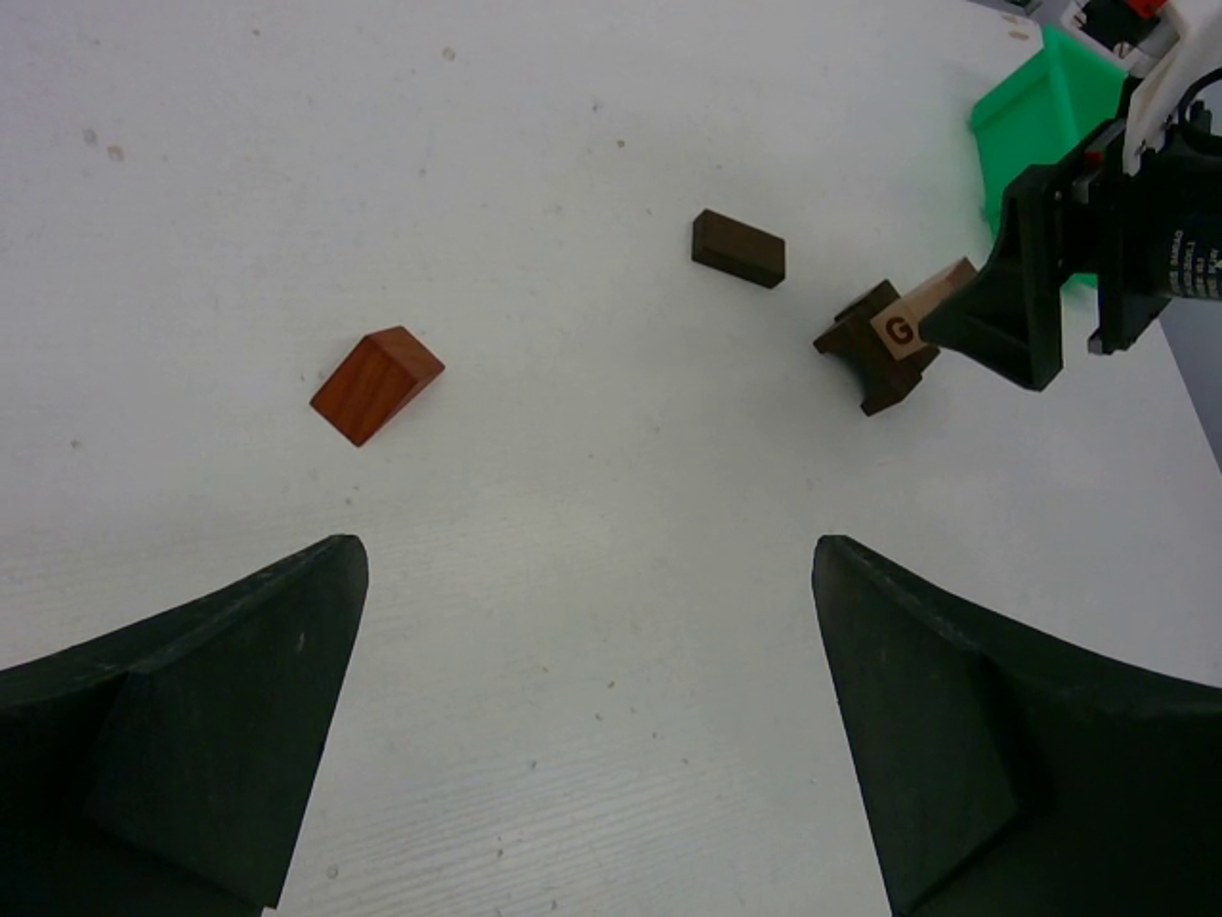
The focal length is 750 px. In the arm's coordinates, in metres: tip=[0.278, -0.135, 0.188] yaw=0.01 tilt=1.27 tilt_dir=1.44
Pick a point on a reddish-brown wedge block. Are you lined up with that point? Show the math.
Reddish-brown wedge block: pixel (377, 383)
Where the gripper would land if lowered straight down: (408, 687)
Error right in the picture ≈ -0.032 m
Error up in the picture ≈ 0.126 m
Picture right, in the arm's axes = (cos(yaw), sin(yaw)) = (cos(0.01), sin(0.01)) = (1.000, 0.010)
Picture up, in the arm's axes = (-sin(yaw), cos(yaw)) = (-0.010, 1.000)
Move = error right * picture right + error up * picture up = -0.032 * (1.000, 0.010) + 0.126 * (-0.010, 1.000) = (-0.033, 0.126) m
New position = tip + move = (0.278, -0.135) + (-0.033, 0.126) = (0.245, -0.009) m
Length of the move = sqrt((-0.033)^2 + 0.126^2) = 0.130 m
Lined up (within 0.02 m)? 0.130 >= 0.02, so no
